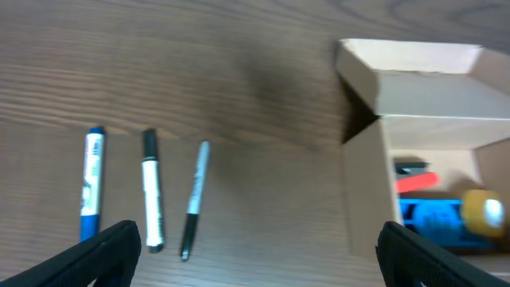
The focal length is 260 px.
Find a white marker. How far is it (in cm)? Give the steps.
Pixel: (149, 163)
Edges: (148, 129), (156, 252)
Span in the image = √((156 − 148)² + (252 − 129)²) = 123 px
Physical span ≈ 14.0 cm
Depth = focal length × physical span / span in the image = 260 × 14.0 / 123 = 29.6 cm
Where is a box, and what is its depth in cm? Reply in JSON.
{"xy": [433, 86], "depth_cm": 31.2}
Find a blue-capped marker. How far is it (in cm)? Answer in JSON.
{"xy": [94, 139], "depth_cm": 30.0}
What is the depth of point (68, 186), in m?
0.30
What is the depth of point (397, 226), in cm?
8.9
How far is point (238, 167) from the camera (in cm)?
32.2
